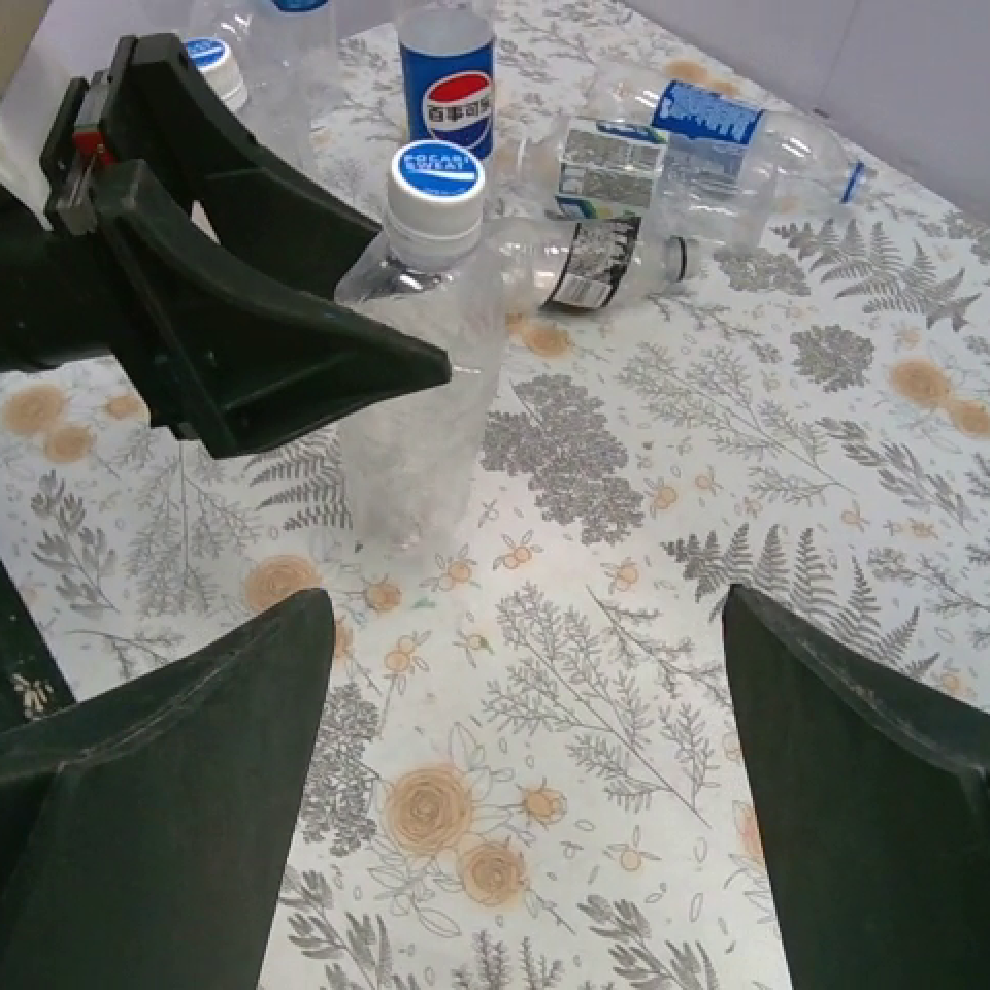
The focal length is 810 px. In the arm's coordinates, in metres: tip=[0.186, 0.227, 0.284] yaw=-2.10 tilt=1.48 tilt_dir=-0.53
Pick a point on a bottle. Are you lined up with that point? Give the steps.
Bottle: at (444, 36)
Where the gripper would land if lowered straight down: (521, 882)
Error right in the picture ≈ -0.052 m
Error up in the picture ≈ 0.433 m
Picture right, in the arm's axes = (cos(yaw), sin(yaw)) = (cos(-2.10), sin(-2.10)) = (-0.505, -0.863)
Picture up, in the arm's axes = (-sin(yaw), cos(yaw)) = (0.863, -0.505)
Move = error right × picture right + error up × picture up = -0.052 × (-0.505, -0.863) + 0.433 × (0.863, -0.505) = (0.400, -0.174) m
New position = tip + move = (0.186, 0.227) + (0.400, -0.174) = (0.586, 0.053) m
Length of the move = √(0.400² + (-0.174)²) = 0.436 m
Lined up (within 0.02 m)? 0.436 ≥ 0.02, so no
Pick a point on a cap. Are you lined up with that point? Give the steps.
Cap: at (436, 184)
Where the gripper would land if lowered straight down: (521, 882)
Error right in the picture ≈ -0.028 m
Error up in the picture ≈ 0.146 m
Picture right, in the arm's axes = (cos(yaw), sin(yaw)) = (cos(-2.10), sin(-2.10)) = (-0.505, -0.863)
Picture up, in the arm's axes = (-sin(yaw), cos(yaw)) = (0.863, -0.505)
Move = error right × picture right + error up × picture up = -0.028 × (-0.505, -0.863) + 0.146 × (0.863, -0.505) = (0.140, -0.050) m
New position = tip + move = (0.186, 0.227) + (0.140, -0.050) = (0.326, 0.177) m
Length of the move = √(0.140² + (-0.050)²) = 0.149 m
Lined up (within 0.02 m)? 0.149 ≥ 0.02, so no
